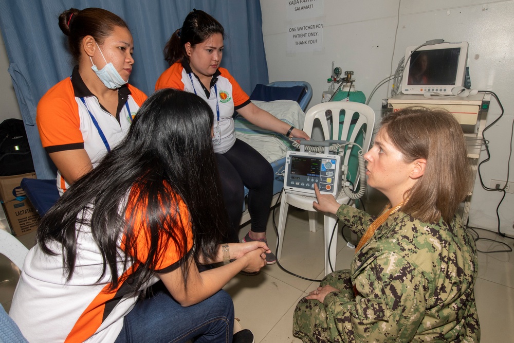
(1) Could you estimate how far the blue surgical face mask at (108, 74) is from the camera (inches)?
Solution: about 47.0in
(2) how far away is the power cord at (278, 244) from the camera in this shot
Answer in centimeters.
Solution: about 158.2cm
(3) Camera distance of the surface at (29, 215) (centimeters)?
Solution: about 197.1cm
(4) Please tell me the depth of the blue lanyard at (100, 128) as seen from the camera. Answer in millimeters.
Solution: about 1224mm
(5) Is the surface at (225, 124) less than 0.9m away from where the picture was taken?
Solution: no
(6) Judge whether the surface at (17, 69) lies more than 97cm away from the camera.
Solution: yes
